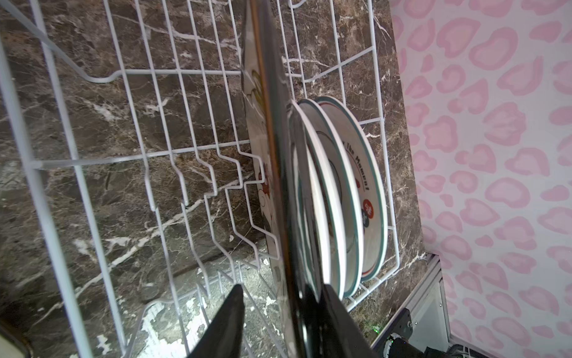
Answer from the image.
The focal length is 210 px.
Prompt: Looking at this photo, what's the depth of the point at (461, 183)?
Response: I'd estimate 56.7 cm.

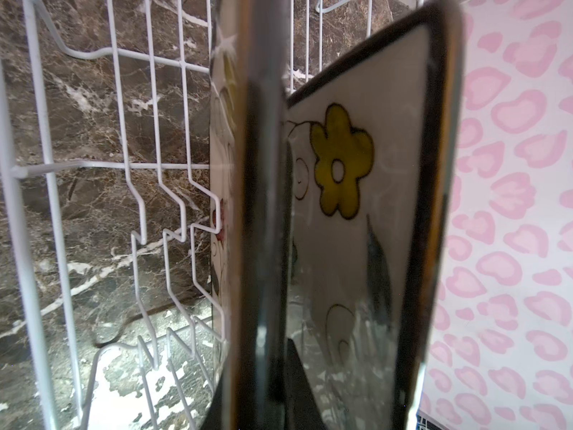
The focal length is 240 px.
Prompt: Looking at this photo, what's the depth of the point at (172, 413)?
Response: I'd estimate 25.5 cm.

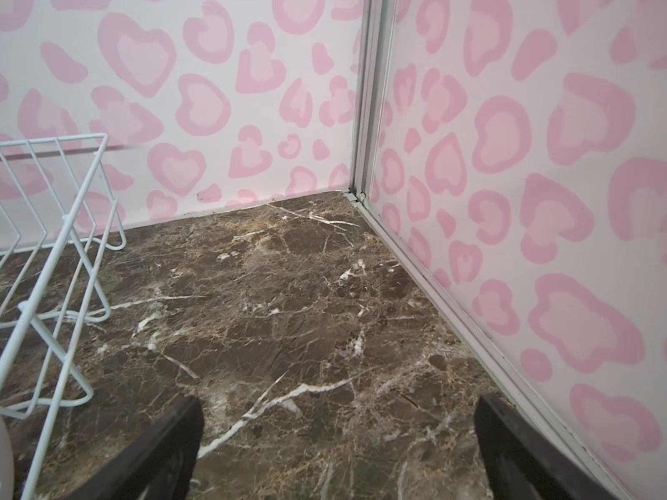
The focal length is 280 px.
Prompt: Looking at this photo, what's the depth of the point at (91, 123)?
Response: I'd estimate 34.8 cm.

